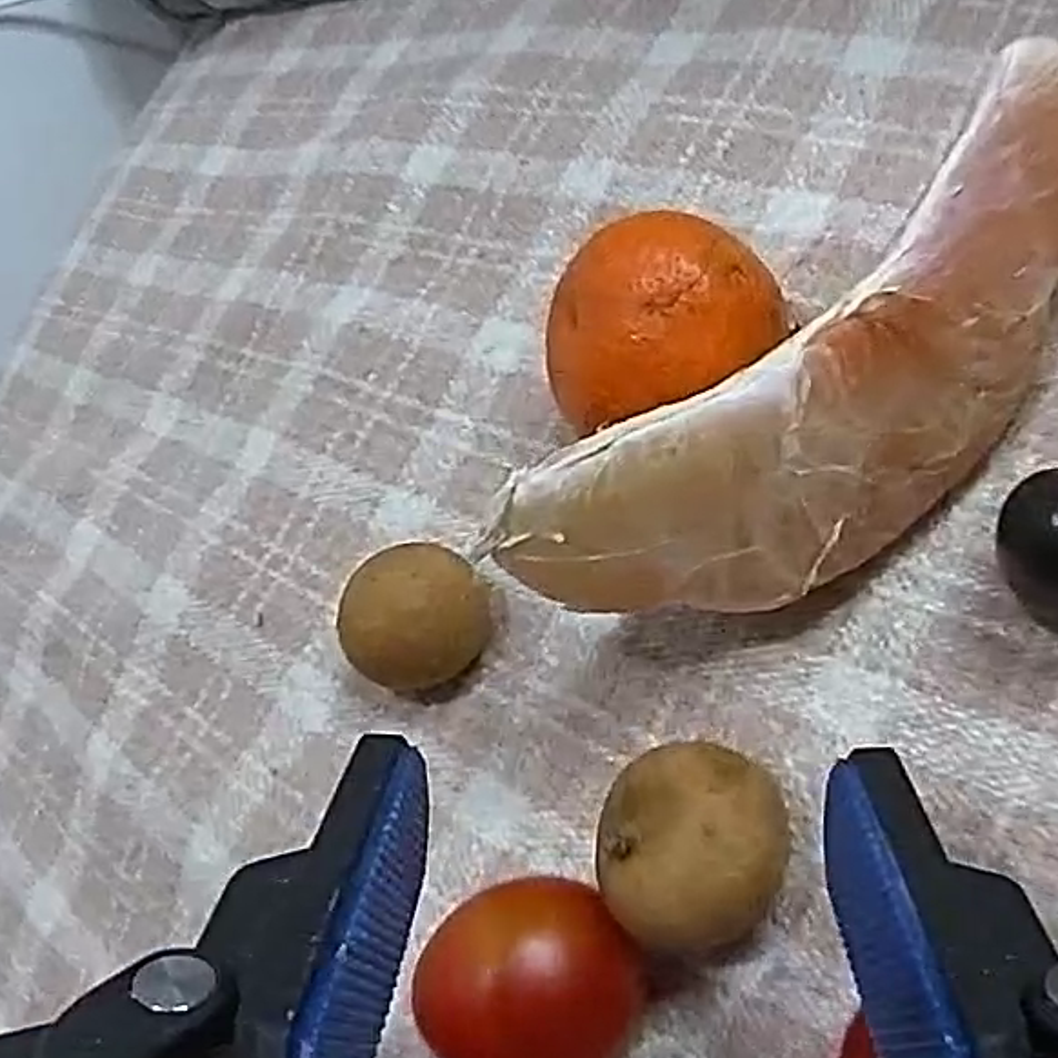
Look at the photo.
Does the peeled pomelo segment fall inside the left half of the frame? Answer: no
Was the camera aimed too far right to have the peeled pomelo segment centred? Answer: no
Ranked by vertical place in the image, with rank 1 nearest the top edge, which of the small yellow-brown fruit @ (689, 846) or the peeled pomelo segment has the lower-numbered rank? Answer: the peeled pomelo segment
